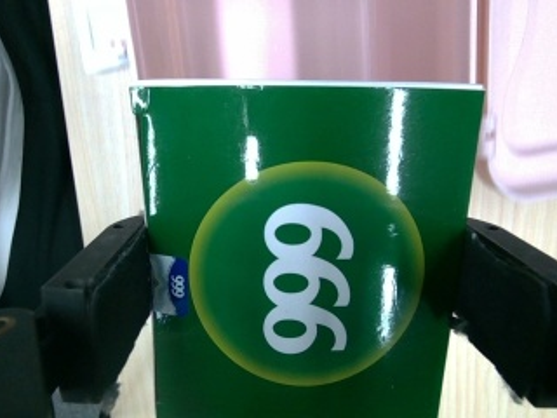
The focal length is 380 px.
In camera coordinates, the pink case at pixel <314, 40> has a depth of 28.9 cm.
In camera coordinates, pixel <437, 338> has a depth of 8.9 cm.
In camera coordinates, pixel <277, 68> has a depth of 29.0 cm.
In camera coordinates, pixel <282, 342> has a depth of 8.7 cm.
In camera coordinates, pixel <228, 100> has a depth of 7.6 cm.
In camera coordinates, pixel <265, 305> has a depth of 8.5 cm.
Relative to the camera, pixel <114, 272> sits at a depth of 7.0 cm.
